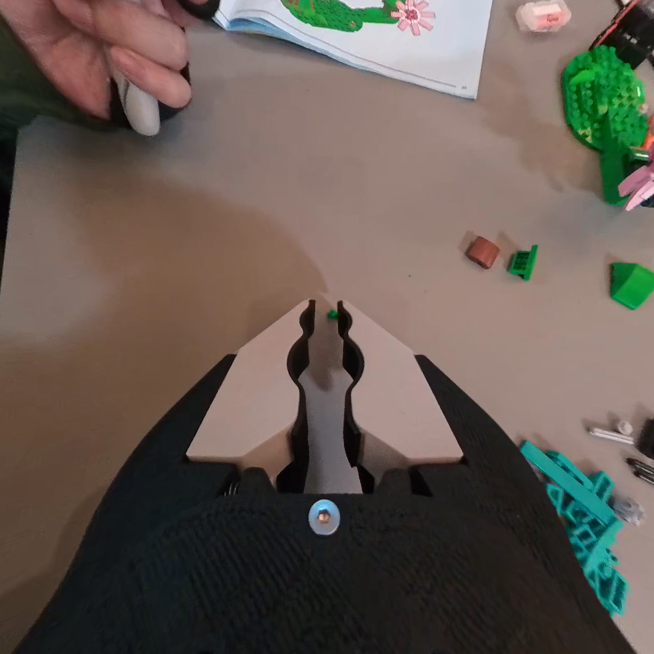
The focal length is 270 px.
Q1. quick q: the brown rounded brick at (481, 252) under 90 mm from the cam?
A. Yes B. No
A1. B. No

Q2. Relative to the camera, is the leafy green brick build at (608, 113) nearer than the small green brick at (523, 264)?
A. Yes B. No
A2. B. No

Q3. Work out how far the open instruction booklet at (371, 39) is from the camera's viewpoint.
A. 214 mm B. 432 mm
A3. A. 214 mm

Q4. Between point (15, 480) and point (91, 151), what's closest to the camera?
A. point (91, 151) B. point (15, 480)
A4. B. point (15, 480)

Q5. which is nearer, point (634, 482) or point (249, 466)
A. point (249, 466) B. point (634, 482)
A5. A. point (249, 466)

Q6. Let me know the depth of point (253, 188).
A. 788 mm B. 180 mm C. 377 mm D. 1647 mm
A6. B. 180 mm

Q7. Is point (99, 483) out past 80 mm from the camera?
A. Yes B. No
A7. A. Yes

